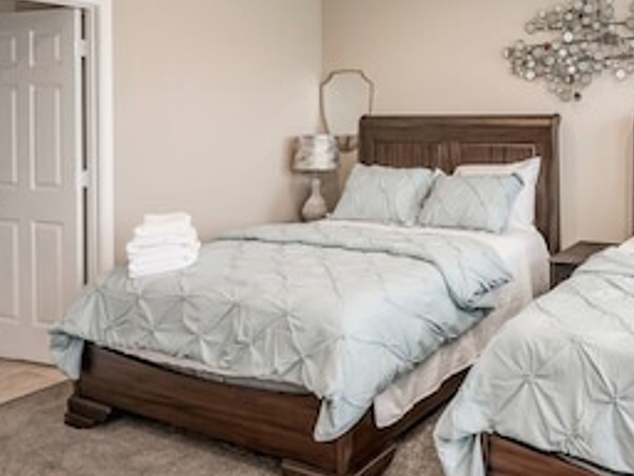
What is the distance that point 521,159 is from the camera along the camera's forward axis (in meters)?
3.94

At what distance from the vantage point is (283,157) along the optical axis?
4.96 metres

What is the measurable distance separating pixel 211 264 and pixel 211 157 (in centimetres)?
148

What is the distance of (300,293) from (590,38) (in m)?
2.42

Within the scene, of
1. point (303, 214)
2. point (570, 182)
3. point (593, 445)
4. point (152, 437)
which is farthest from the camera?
point (303, 214)

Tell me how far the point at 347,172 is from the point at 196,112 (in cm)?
126

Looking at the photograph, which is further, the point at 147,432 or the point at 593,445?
the point at 147,432

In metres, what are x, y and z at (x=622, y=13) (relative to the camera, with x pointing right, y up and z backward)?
(1.85, 1.37, -3.42)

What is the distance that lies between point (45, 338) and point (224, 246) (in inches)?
53.8

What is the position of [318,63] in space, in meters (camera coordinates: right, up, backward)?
(0.03, 1.39, -5.07)

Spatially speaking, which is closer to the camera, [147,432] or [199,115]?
[147,432]

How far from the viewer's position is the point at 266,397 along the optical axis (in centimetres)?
271

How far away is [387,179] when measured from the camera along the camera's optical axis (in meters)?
4.11

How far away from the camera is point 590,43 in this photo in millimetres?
3568

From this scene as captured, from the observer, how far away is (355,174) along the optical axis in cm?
429

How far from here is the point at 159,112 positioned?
4145 millimetres

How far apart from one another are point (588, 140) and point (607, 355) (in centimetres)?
233

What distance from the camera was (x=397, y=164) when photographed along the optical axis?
4.63m

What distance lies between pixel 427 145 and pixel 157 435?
234 centimetres

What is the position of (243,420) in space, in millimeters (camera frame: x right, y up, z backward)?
(-229, -679, -2813)

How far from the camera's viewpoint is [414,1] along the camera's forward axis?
4.42 m

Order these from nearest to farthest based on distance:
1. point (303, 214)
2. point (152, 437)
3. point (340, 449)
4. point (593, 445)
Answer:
point (593, 445), point (340, 449), point (152, 437), point (303, 214)

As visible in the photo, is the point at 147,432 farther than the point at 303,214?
No
